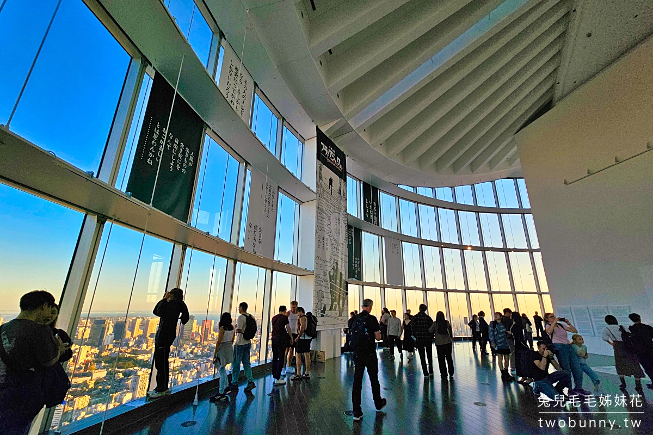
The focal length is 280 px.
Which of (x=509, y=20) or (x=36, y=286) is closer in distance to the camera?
(x=36, y=286)

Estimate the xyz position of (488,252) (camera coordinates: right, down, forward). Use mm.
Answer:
(8209, 1752, 14031)

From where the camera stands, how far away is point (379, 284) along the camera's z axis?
1080 cm

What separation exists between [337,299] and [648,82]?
8.80 m

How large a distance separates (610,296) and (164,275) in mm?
8685

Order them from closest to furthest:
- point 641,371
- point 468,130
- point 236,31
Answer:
point 641,371, point 236,31, point 468,130

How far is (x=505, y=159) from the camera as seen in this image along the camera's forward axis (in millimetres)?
12562

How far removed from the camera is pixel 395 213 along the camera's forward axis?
1280 cm

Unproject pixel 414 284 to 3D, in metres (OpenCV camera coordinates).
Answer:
(3.91, 2.95, 12.24)

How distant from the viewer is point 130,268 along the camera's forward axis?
3.35 metres

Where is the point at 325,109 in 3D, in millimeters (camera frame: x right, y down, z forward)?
(-22, -2893, 7375)

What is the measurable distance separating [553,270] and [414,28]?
6828 mm

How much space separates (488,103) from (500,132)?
1.60 meters

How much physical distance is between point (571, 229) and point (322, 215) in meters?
6.25

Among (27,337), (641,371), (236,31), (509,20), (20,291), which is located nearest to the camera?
(27,337)

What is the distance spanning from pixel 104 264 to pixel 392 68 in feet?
23.4

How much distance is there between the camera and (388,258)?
38.3 ft

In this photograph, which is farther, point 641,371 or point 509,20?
point 509,20

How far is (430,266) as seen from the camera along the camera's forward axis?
42.5 feet

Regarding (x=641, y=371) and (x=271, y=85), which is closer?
(x=641, y=371)

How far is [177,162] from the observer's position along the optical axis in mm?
4023

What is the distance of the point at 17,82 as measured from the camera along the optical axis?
7.37 ft

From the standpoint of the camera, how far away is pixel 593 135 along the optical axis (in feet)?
22.2
